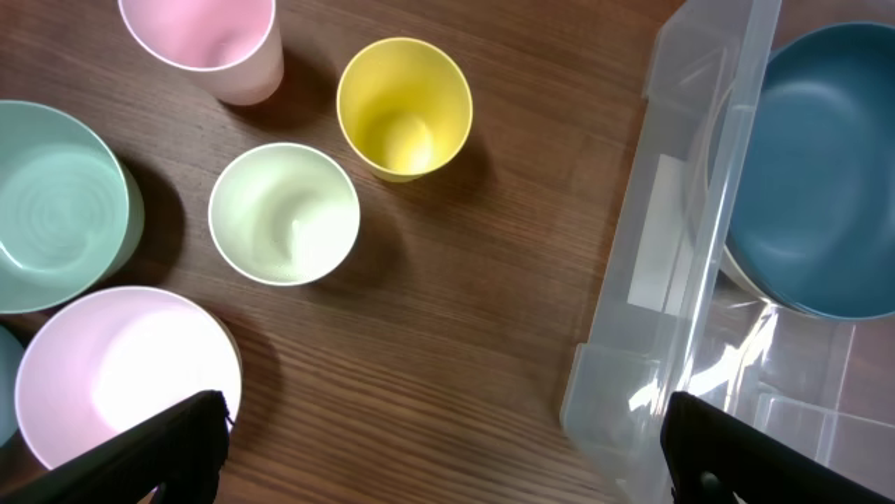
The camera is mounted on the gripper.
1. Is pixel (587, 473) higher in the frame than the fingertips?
No.
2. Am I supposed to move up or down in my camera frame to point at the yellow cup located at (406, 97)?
Up.
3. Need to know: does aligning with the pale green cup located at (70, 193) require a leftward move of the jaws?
Yes.
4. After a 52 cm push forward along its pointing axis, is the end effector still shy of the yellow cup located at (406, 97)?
No.
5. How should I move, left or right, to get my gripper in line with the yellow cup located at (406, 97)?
Left.
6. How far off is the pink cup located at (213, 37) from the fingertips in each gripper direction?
16.4 cm to the left; 6.9 cm up; 27.7 cm forward.
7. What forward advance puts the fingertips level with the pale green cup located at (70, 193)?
About 21.5 cm.
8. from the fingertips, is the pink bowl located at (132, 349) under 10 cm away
No.
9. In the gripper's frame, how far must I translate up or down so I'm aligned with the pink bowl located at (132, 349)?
11.9 cm down.
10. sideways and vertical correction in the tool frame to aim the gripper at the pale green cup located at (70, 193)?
25.1 cm to the left; 2.4 cm down.
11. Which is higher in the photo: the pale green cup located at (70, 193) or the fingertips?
The pale green cup located at (70, 193).
